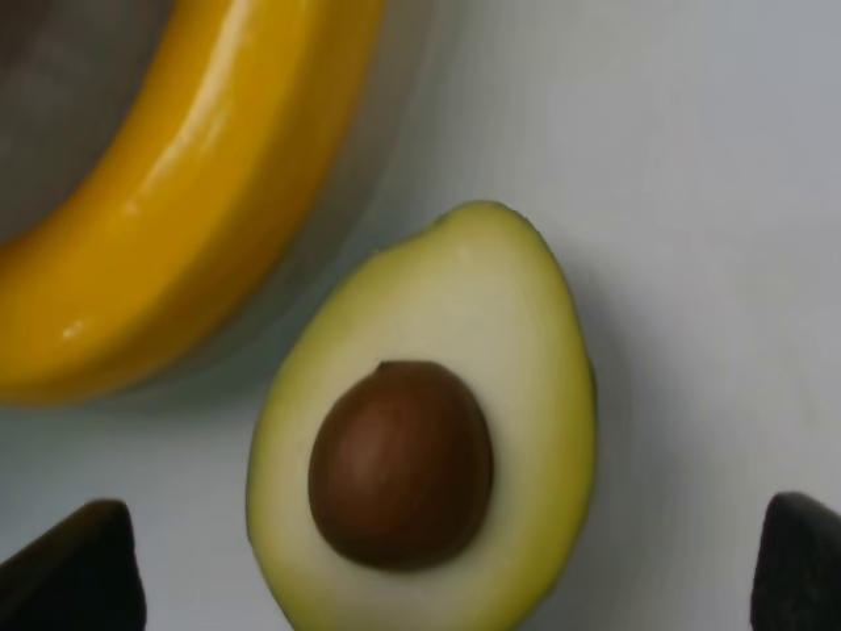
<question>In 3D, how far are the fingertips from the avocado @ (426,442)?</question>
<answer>1.4 cm</answer>
